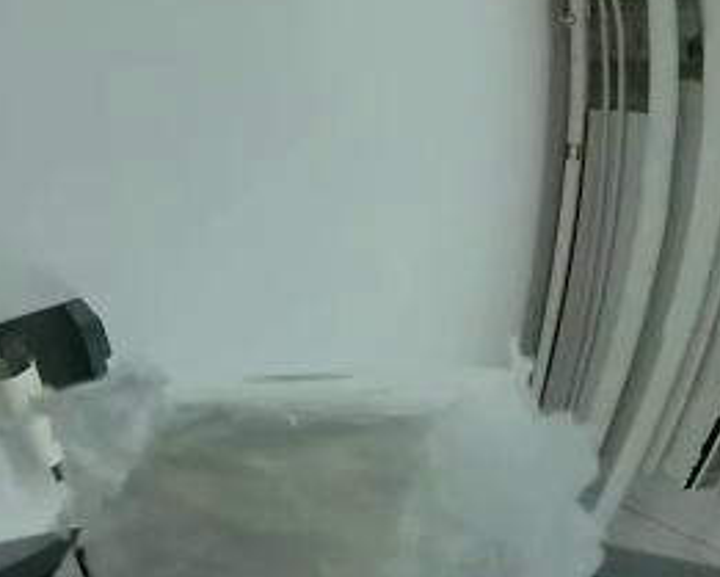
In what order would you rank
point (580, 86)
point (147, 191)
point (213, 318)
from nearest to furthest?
1. point (147, 191)
2. point (213, 318)
3. point (580, 86)

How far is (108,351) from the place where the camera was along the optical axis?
13.69 inches

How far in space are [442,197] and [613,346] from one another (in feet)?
3.231

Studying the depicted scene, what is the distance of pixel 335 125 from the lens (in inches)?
25.90

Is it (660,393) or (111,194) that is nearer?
(111,194)

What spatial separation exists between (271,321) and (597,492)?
6.554ft

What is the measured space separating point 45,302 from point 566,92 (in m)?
1.742

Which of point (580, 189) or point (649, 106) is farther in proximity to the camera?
point (580, 189)

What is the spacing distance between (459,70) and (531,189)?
0.580 metres

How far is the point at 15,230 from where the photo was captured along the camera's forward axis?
34.2 cm

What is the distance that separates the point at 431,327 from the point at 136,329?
0.734 metres

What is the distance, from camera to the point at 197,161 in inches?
19.34

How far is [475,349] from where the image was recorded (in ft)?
4.232

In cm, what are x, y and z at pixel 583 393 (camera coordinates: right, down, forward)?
(95.7, 42.3, 167.1)

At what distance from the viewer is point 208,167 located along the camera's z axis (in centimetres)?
50.4

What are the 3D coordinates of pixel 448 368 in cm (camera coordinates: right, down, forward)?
(25.3, 22.3, 117.0)

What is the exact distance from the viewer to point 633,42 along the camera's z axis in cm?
124.1

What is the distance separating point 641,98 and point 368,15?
1.139m

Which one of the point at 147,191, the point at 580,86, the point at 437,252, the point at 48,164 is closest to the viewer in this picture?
the point at 48,164

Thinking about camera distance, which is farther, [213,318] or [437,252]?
[437,252]

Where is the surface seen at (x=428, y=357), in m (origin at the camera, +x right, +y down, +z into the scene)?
(0.179, 0.175, 1.067)

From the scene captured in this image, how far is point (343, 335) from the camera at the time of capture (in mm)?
788

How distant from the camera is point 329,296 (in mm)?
734
